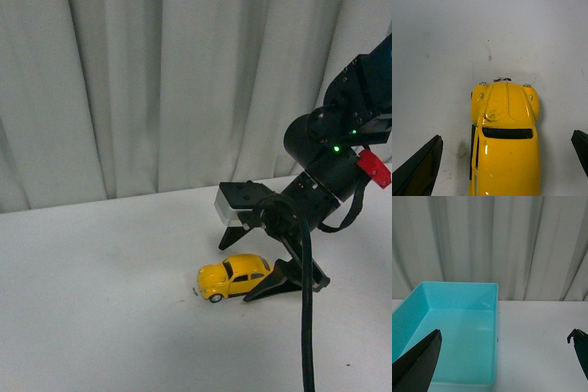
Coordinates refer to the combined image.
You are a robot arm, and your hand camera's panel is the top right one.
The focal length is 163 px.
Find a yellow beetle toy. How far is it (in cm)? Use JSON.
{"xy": [505, 122], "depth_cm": 9.8}
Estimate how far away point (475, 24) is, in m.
0.146
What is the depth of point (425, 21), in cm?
14.4
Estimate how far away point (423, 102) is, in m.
0.129
